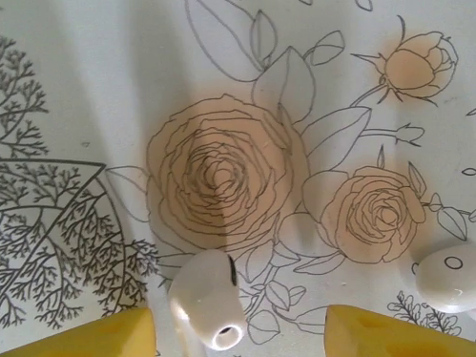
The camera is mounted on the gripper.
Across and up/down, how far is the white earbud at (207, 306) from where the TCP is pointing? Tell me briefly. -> Go 0.008 m left and 0.010 m up.
